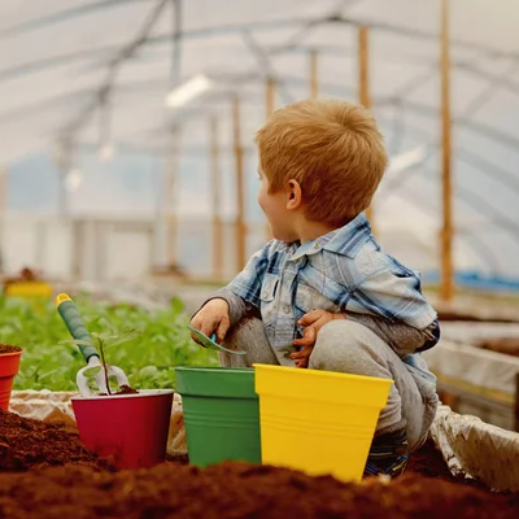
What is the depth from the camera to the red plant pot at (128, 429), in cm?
157.3
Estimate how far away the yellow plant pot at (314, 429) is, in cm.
128.1
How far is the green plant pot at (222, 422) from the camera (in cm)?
140.1
